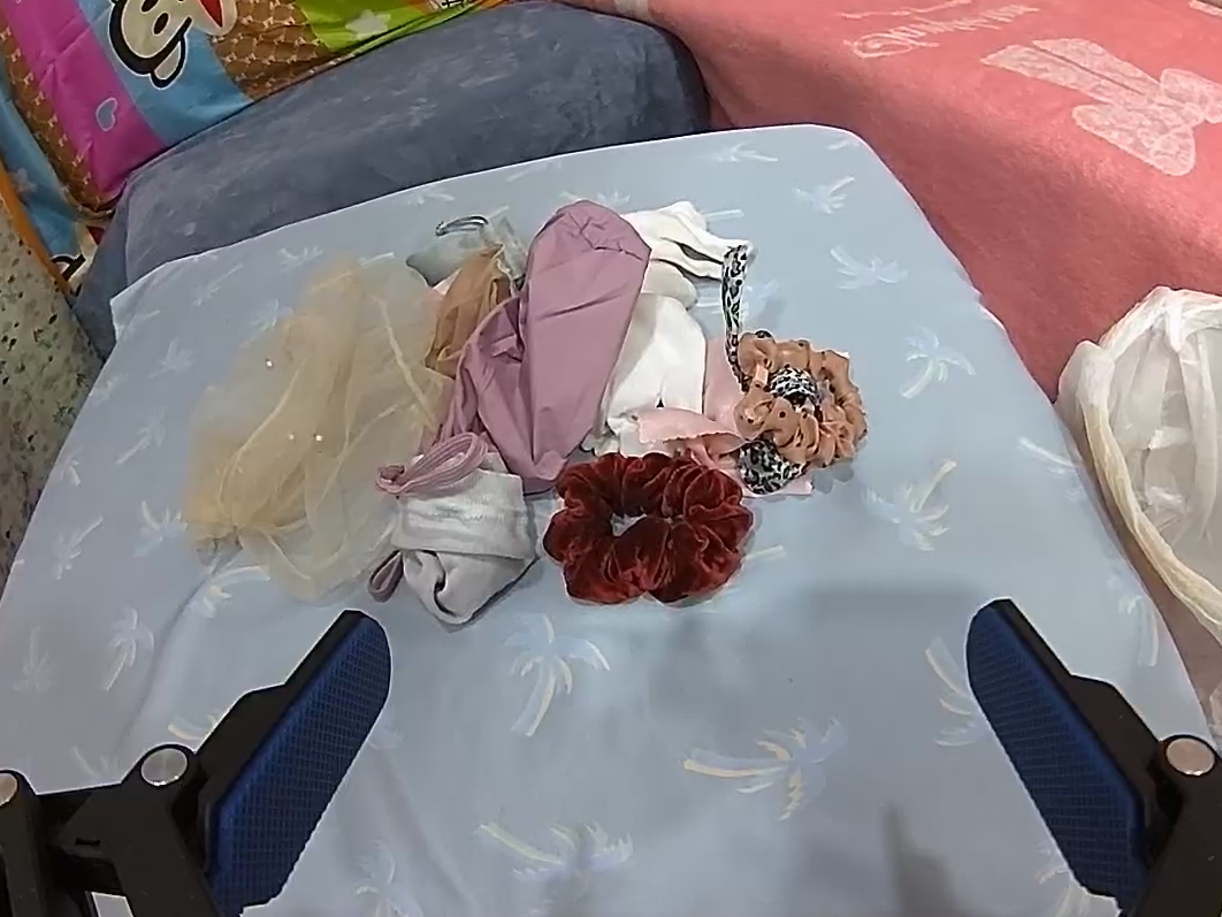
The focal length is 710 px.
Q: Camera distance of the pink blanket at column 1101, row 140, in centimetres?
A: That's 42.8 centimetres.
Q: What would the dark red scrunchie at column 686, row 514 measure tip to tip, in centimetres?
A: Probably 8.6 centimetres.
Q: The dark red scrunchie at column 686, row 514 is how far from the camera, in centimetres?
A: 28.6 centimetres, roughly.
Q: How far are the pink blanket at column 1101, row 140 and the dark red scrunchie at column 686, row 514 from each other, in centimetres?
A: About 41.5 centimetres, straight-line.
